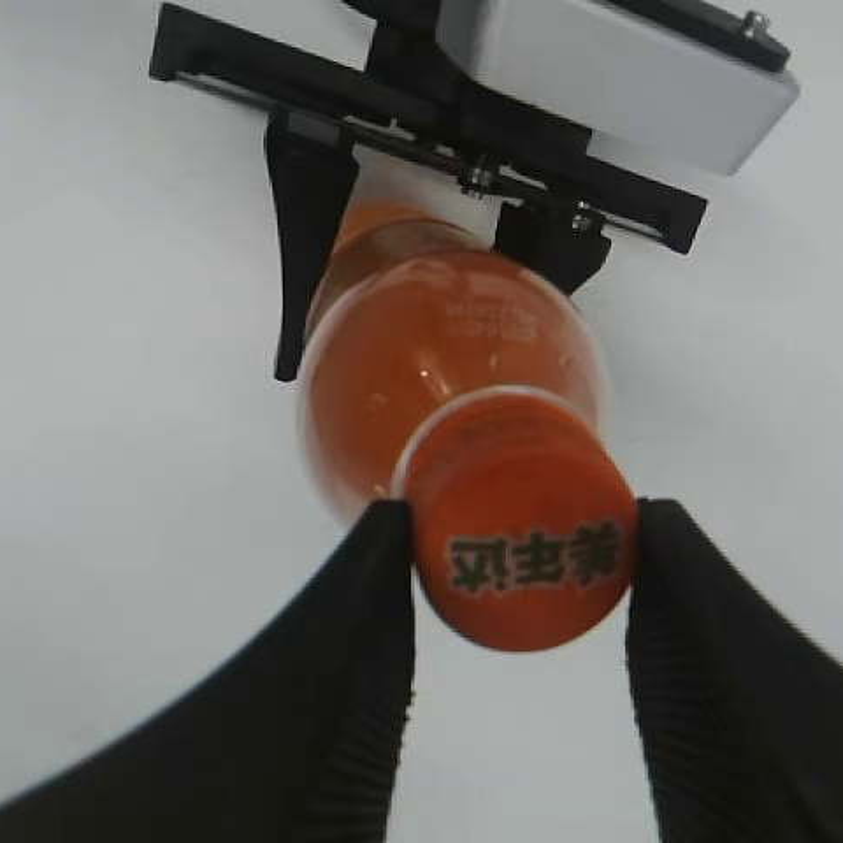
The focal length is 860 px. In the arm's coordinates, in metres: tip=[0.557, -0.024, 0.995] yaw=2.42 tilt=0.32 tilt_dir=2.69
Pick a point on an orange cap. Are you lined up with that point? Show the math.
Orange cap: at (524, 508)
Spot straight below the gripper: (526, 570)
Error right in the image ≈ -0.004 m
Error up in the image ≈ 0.015 m
Image right, in the arm's axes = (cos(yaw), sin(yaw)) = (cos(2.42), sin(2.42)) = (-0.751, 0.661)
Image up, in the arm's axes = (-sin(yaw), cos(yaw)) = (-0.661, -0.751)
Move = error right * image right + error up * image up = -0.004 * (-0.751, 0.661) + 0.015 * (-0.661, -0.751) = (-0.007, -0.014) m
Goal = tip + move = (0.557, -0.024) + (-0.007, -0.014) = (0.550, -0.038) m
Length of the move = sqrt((-0.007)^2 + (-0.014)^2) = 0.016 m
Lined up (within 0.02 m)? 0.016 < 0.02, so yes
